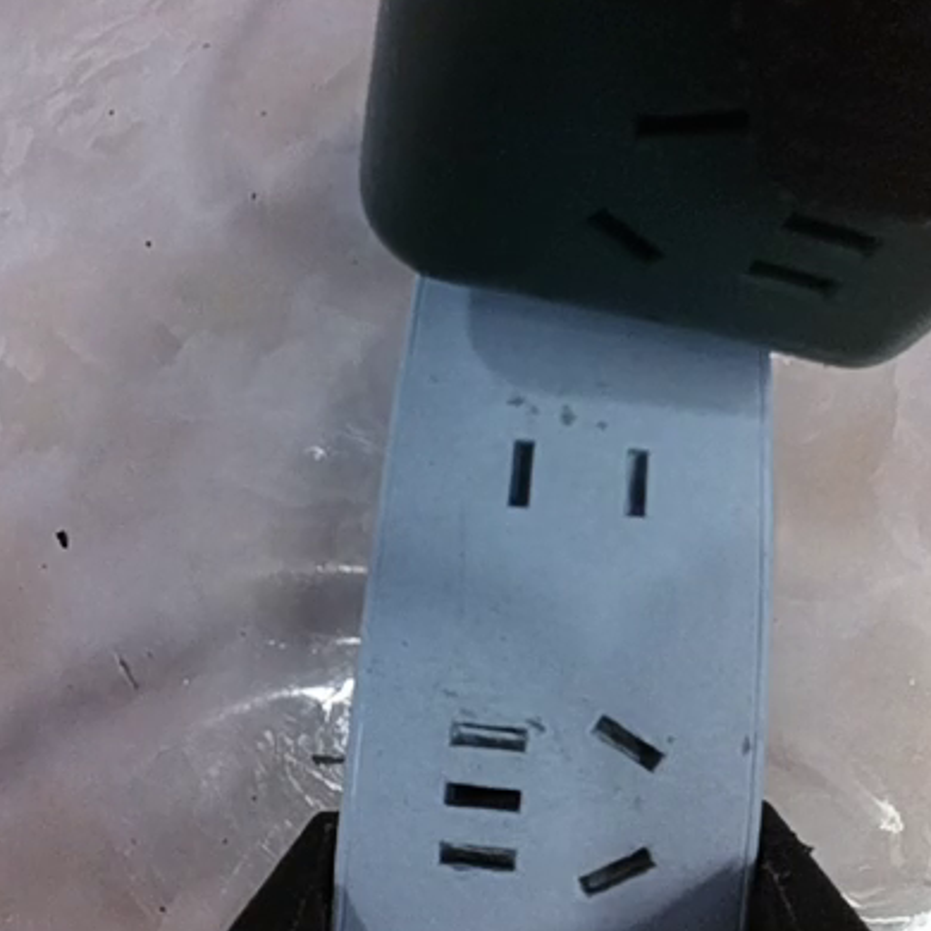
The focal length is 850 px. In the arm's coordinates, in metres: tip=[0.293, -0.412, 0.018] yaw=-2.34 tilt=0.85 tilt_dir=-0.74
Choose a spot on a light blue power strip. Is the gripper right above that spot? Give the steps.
Light blue power strip: at (555, 784)
Spot straight below the gripper: (537, 846)
Gap right in the image ≈ 0.003 m
Gap up in the image ≈ 0.008 m
Image right, in the arm's axes = (cos(yaw), sin(yaw)) = (cos(-2.34), sin(-2.34)) = (-0.696, -0.718)
Image up, in the arm's axes = (-sin(yaw), cos(yaw)) = (0.718, -0.696)
Move = gap right × image right + gap up × image up = 0.003 × (-0.696, -0.718) + 0.008 × (0.718, -0.696) = (0.004, -0.008) m
Goal = tip + move = (0.293, -0.412) + (0.004, -0.008) = (0.297, -0.420) m
Distance to move = √(0.004² + (-0.008)²) = 0.009 m
Lined up (within 0.02 m)? 0.009 < 0.02, so yes
